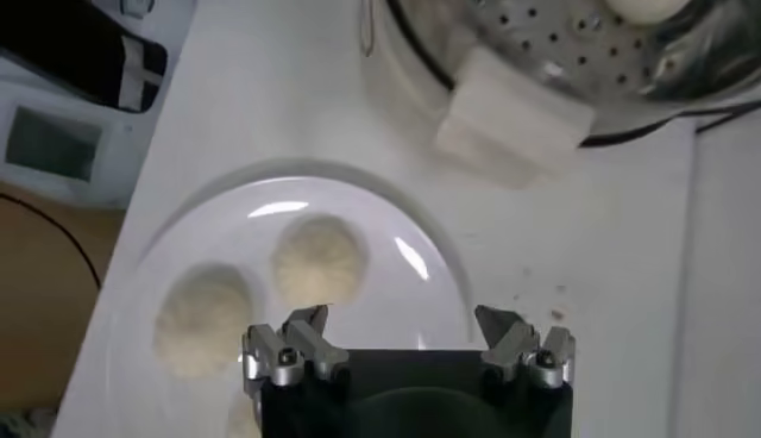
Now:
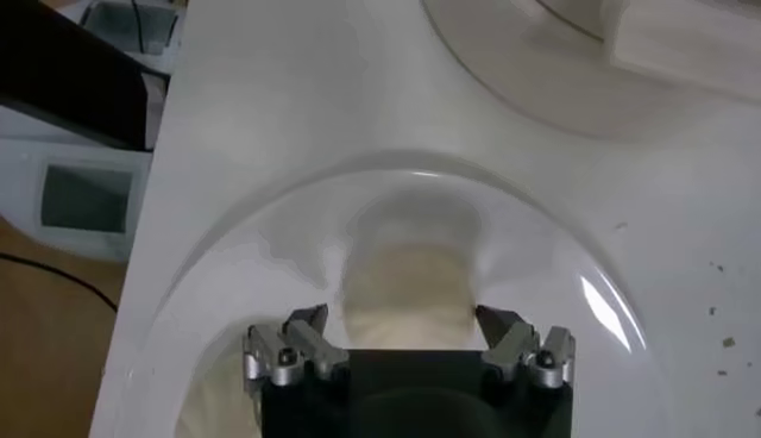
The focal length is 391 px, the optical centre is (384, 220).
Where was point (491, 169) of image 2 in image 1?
[391, 186]
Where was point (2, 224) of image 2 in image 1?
out of view
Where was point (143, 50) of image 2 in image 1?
[123, 10]
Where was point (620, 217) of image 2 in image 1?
[470, 230]
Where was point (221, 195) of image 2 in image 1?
[199, 177]
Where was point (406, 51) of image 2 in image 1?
[346, 94]
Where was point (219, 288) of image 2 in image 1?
[192, 241]
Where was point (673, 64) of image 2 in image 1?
[466, 155]
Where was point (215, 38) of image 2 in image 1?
[208, 60]
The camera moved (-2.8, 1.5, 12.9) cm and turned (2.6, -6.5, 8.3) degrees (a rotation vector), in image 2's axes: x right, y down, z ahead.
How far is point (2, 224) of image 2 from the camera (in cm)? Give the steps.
Same point in image 1: out of view, so can't triangulate
Depth ~ 93.1 cm
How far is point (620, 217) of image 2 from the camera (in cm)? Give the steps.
Same point in image 1: (470, 230)
Lens distortion: small
Without the rotation = (470, 230) rotated by (-2.6, 6.5, -8.3) degrees = (520, 232)
Shift in x = 520 - 620 = -100 px
Pixels from centre = 520 - 384 = 136 px
Depth = (focal length * move right - pixels from centre * move ahead) / shift = (391 * (-2.8) - 136 * 12.9) / (-100) = (-1094.8 - 1754.4) / (-100) = -2849.2 / (-100) = 28.5 cm
